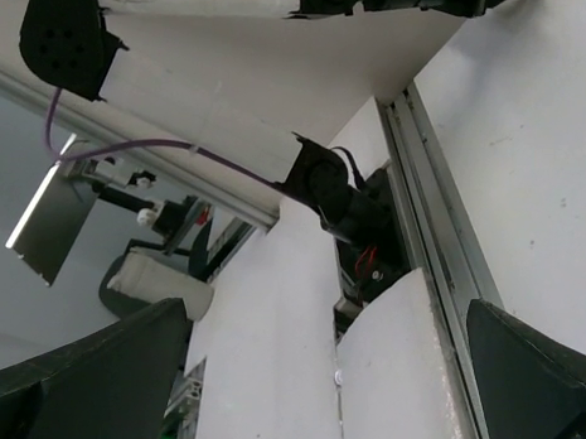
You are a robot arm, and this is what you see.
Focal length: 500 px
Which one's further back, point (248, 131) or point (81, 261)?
point (81, 261)
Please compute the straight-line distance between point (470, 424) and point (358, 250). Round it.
0.27 metres
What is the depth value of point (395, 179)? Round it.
0.63 metres
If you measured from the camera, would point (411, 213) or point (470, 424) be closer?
point (470, 424)
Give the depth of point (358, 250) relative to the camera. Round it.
0.60 metres
